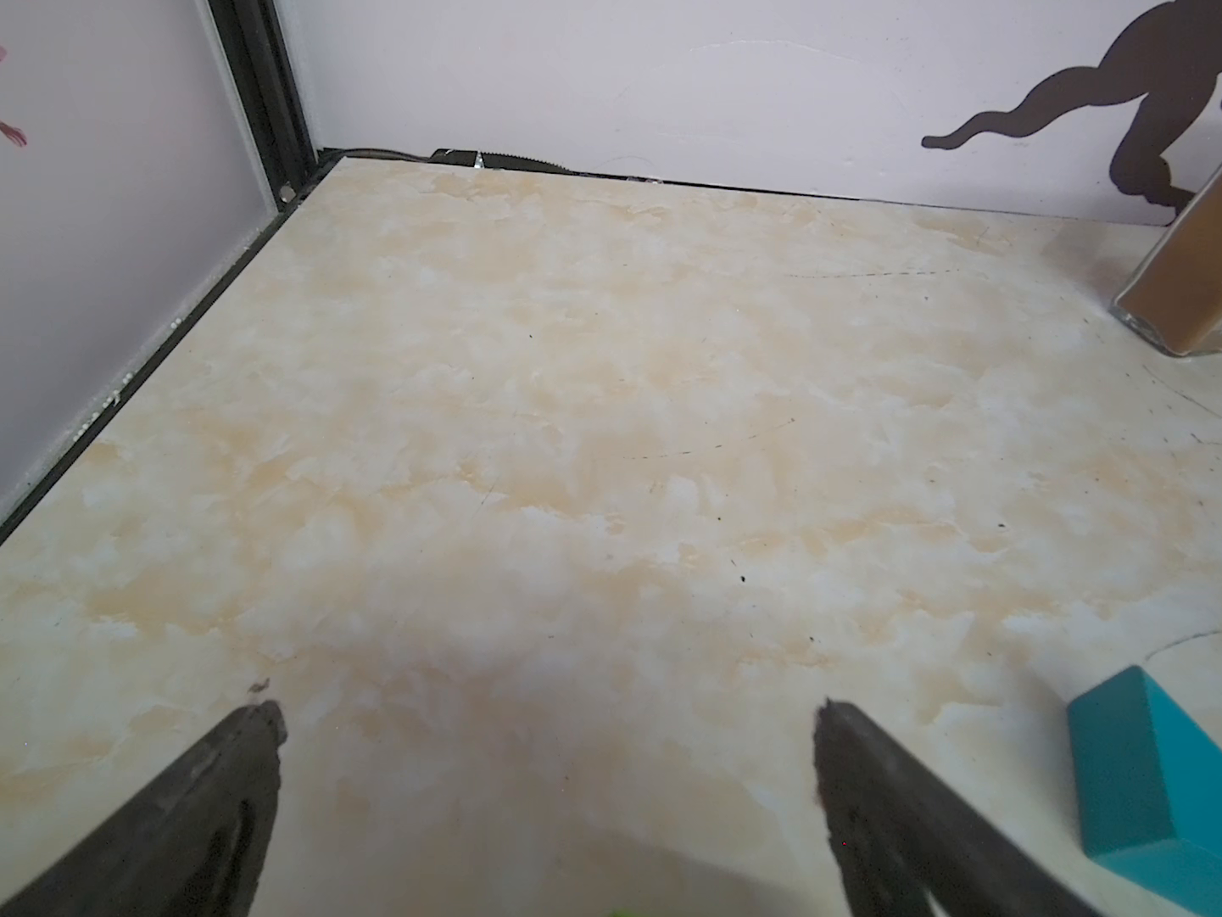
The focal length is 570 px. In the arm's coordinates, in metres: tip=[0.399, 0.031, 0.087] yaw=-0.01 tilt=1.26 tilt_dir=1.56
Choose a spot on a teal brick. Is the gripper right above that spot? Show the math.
Teal brick: at (1182, 824)
Going straight down, the gripper lands at: (534, 843)
Error right in the image ≈ 0.147 m
Error up in the image ≈ -0.003 m
Image right, in the arm's axes = (cos(yaw), sin(yaw)) = (cos(-0.01), sin(-0.01)) = (1.000, -0.010)
Image up, in the arm's axes = (-sin(yaw), cos(yaw)) = (0.010, 1.000)
Move = error right × image right + error up × image up = 0.147 × (1.000, -0.010) + (-0.003) × (0.010, 1.000) = (0.147, -0.004) m
Goal = tip + move = (0.399, 0.031) + (0.147, -0.004) = (0.546, 0.027) m
Distance to move = √(0.147² + (-0.004)²) = 0.147 m
Lined up (within 0.02 m)? 0.147 ≥ 0.02, so no
